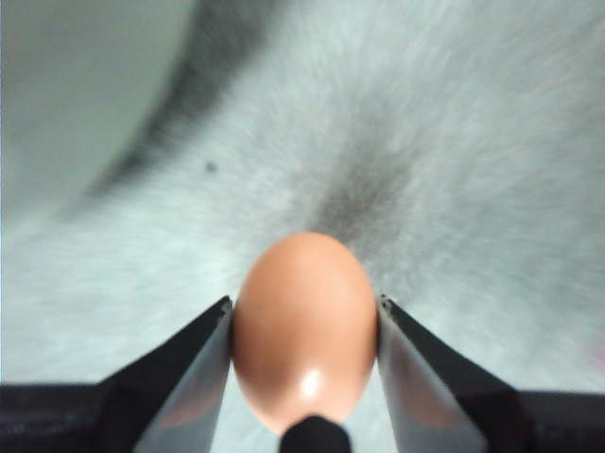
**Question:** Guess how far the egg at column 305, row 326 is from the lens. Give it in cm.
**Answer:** 10.2 centimetres

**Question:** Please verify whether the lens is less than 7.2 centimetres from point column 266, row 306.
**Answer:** no

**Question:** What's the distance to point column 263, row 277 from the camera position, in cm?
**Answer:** 11.2 centimetres

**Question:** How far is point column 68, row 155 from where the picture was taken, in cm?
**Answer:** 14.0 centimetres

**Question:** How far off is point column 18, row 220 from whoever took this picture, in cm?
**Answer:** 12.5 centimetres

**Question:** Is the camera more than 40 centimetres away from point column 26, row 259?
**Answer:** no

